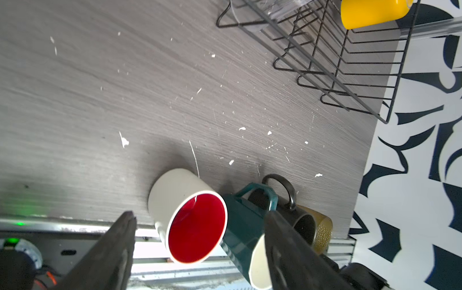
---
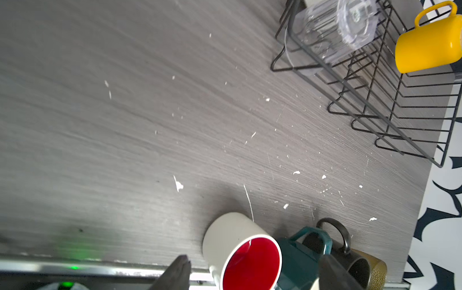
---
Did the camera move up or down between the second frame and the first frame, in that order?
Down
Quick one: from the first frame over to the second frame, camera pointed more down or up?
Up
